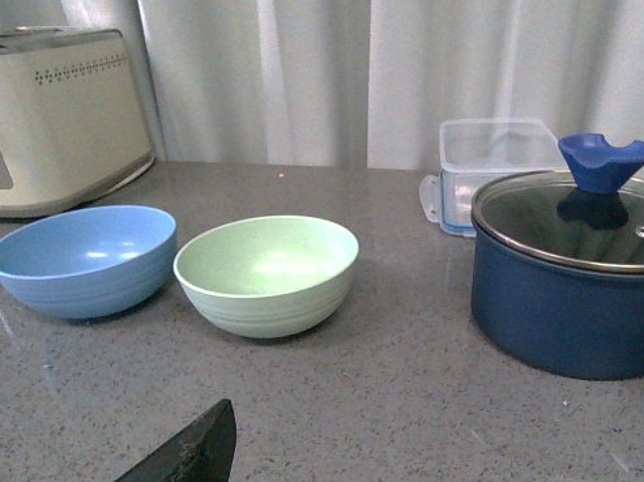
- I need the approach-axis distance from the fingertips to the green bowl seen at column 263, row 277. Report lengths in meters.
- 0.314 meters more.
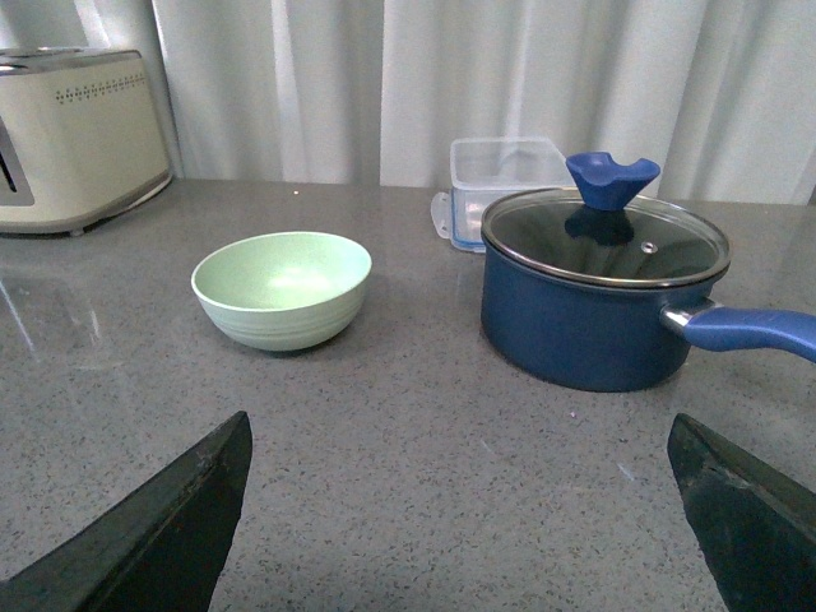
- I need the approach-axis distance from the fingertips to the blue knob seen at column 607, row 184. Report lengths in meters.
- 0.250 meters more.
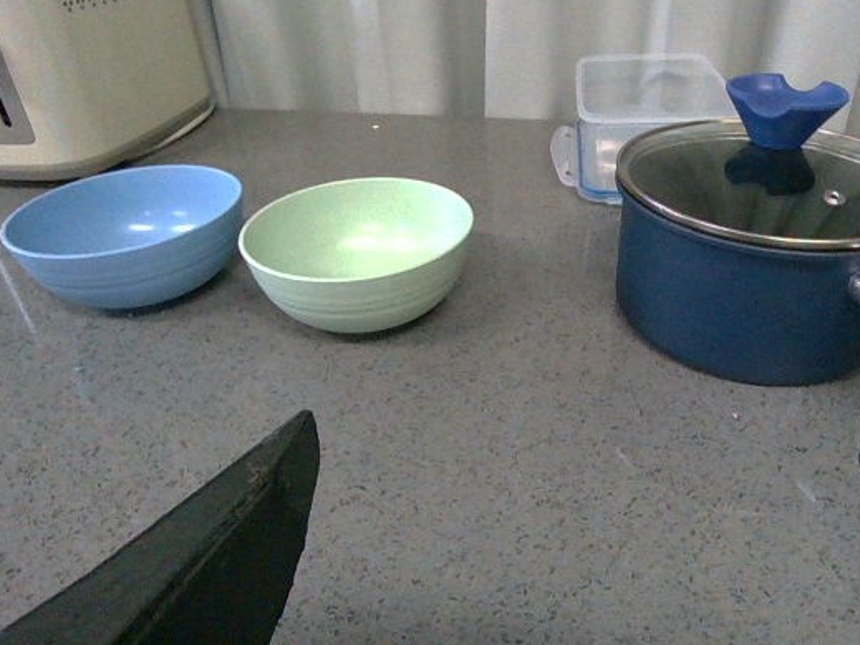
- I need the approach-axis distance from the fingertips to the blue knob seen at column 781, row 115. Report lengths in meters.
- 0.250 meters more.
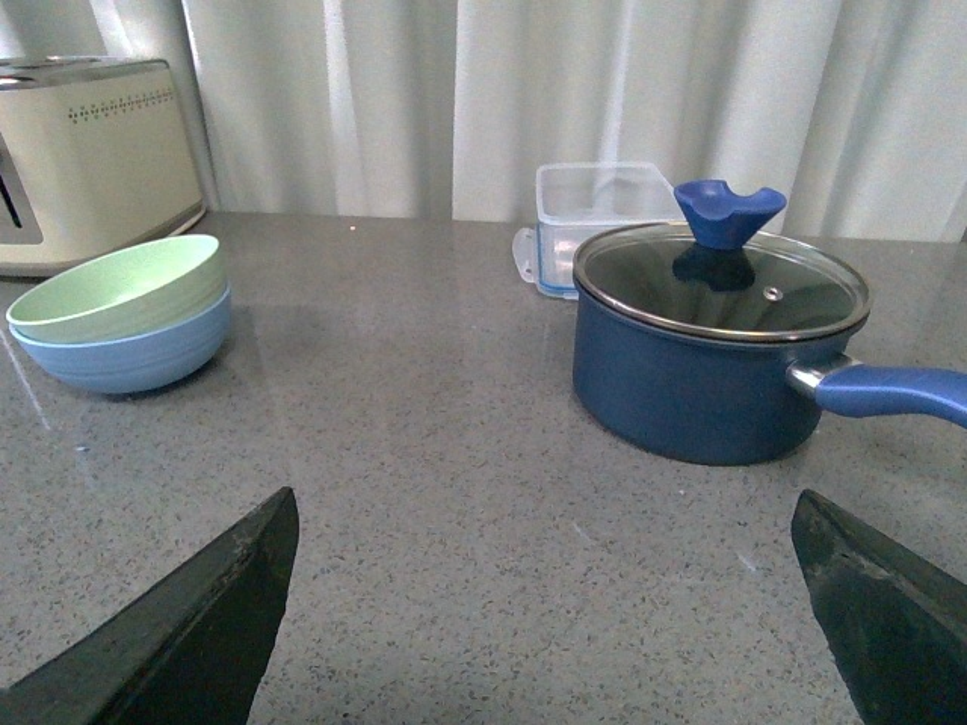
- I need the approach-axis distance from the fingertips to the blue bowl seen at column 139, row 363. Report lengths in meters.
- 0.250 meters more.
